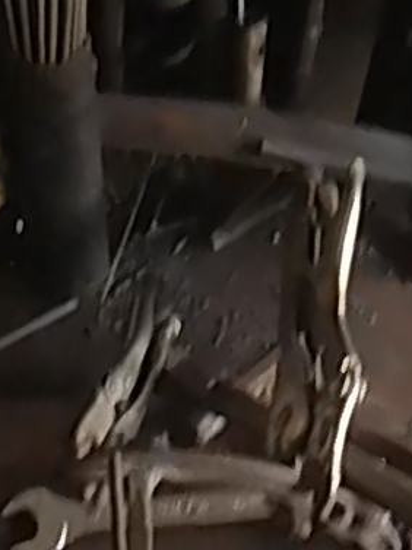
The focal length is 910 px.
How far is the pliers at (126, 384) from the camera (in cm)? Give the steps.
Opposite edges: (155, 296), (75, 458)
Actual size across the view ≈ 10.0 cm
Size in pixels = √((155 − 75)² + (458 − 296)²) = 181 px
Distance from the camera = focal length × actual size / size in pixels = 910 × 10.0 / 181 = 50.3 cm
